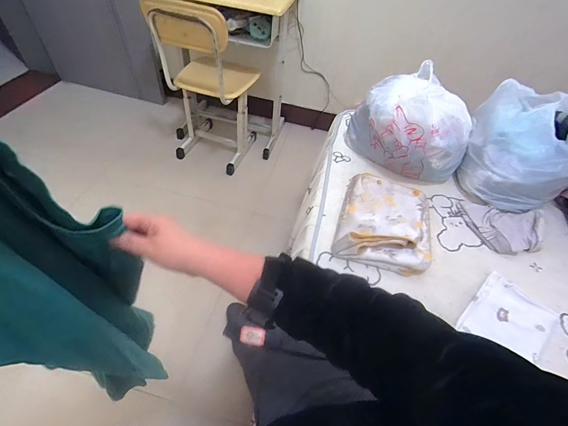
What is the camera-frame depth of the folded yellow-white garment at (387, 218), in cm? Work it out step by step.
Edge pixels: (335, 230), (432, 256)
Actual size parallel to the image plane ≈ 26.4 cm
Size in the image = √((432 - 335)² + (256 - 230)²) = 100 px
Focal length ≈ 300 px
Depth = focal length · actual size / size in the image = 300 · 26.4 / 100 = 79.2 cm
